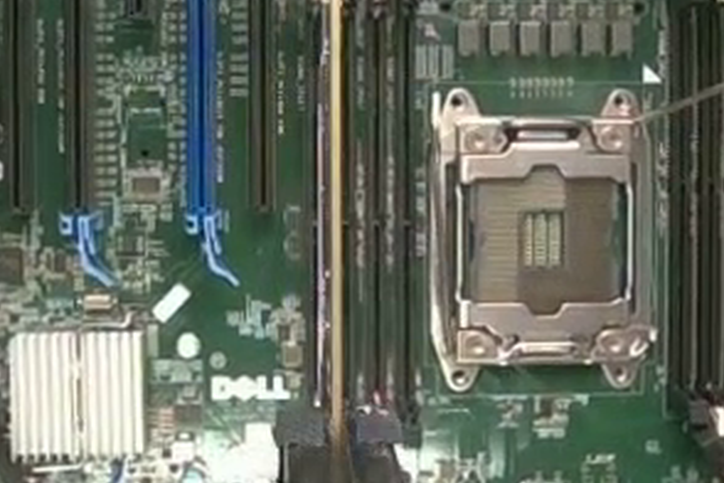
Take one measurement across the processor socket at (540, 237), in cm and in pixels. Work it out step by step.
Actual span ≈ 8.3 cm
Endpoints: (539, 120), (543, 364)
Apparent span = √((543 − 539)² + (364 − 120)²) = 244 px
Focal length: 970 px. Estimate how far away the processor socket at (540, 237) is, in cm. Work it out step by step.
Depth = focal length × actual span / apparent span = 970 × 8.3 / 244 = 33.0 cm
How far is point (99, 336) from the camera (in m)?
0.32
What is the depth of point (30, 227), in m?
0.33
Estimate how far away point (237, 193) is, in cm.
33.1
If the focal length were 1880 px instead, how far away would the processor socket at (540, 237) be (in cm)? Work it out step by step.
Depth = focal length × actual span / apparent span = 1880 × 8.3 / 244 = 64.0 cm
